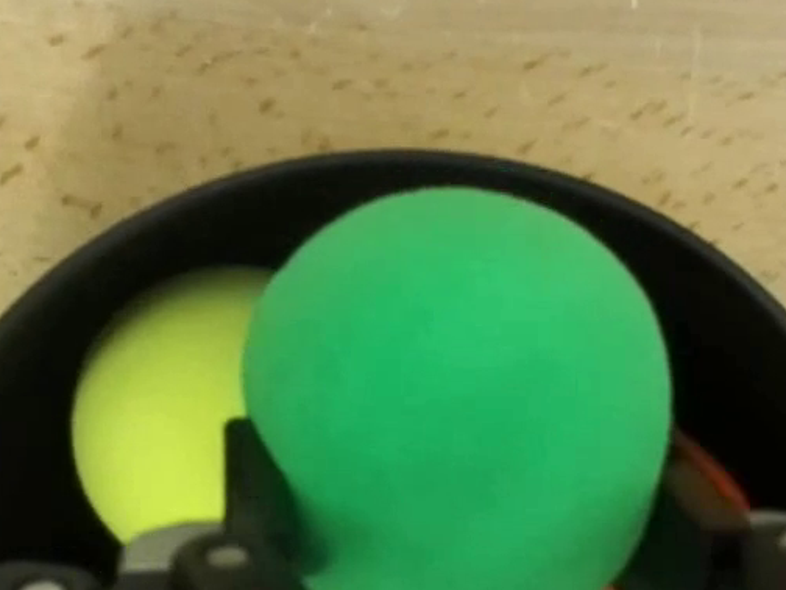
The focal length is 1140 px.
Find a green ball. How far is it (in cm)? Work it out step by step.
Pixel: (453, 359)
Opposite edges: (285, 475), (663, 346)
Apparent size = sqrt((663 - 285)**2 + (475 - 346)**2) = 399 px
Physical size ~ 5.1 cm
Distance = focal length * physical size / apparent size = 1140 * 5.1 / 399 = 14.6 cm
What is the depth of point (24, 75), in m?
0.238
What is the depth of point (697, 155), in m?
0.228
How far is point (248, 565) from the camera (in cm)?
11.9
